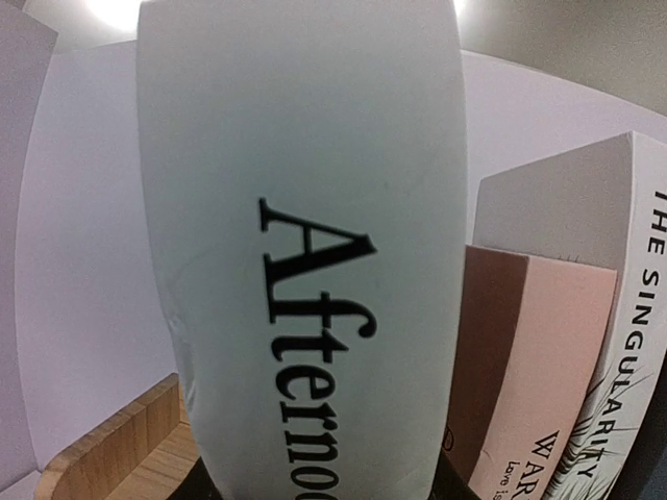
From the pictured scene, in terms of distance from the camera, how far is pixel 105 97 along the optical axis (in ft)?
1.612

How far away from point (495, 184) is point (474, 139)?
0.845ft

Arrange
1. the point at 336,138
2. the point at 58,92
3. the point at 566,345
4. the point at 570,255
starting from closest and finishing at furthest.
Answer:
the point at 336,138 → the point at 566,345 → the point at 570,255 → the point at 58,92

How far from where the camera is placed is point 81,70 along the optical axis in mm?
497

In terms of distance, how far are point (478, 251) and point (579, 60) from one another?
0.566 metres

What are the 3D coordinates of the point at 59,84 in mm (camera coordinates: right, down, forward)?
(-509, -317, 503)

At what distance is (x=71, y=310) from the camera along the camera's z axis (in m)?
0.509

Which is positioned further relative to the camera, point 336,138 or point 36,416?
point 36,416

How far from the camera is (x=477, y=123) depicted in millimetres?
439

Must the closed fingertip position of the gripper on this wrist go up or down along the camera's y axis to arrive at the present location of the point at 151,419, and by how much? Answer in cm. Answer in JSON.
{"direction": "down", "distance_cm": 9.1}

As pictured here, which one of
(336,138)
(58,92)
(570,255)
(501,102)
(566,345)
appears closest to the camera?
(336,138)

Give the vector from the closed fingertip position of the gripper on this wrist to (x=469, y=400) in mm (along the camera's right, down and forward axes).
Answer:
(56, 6, 29)

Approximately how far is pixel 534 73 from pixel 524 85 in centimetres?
2.9

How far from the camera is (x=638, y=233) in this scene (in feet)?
0.310

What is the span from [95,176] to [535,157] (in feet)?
2.204

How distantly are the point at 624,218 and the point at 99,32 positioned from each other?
0.836m

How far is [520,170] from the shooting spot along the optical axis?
0.188 m

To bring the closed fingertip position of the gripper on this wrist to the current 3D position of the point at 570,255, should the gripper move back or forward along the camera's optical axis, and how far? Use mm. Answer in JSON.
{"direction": "forward", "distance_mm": 36}

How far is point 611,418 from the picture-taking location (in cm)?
10.1

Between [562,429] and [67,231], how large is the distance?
67.4 cm

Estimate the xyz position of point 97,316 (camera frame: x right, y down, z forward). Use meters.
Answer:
(-0.377, 0.108, 0.502)

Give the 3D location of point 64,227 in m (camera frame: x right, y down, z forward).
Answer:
(-0.453, -0.040, 0.505)

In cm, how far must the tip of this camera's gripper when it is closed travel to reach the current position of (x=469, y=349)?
7.0

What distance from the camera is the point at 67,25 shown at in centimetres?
53.8

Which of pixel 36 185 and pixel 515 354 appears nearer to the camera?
pixel 515 354

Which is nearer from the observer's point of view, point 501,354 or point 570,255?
point 501,354

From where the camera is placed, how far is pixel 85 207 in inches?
19.63
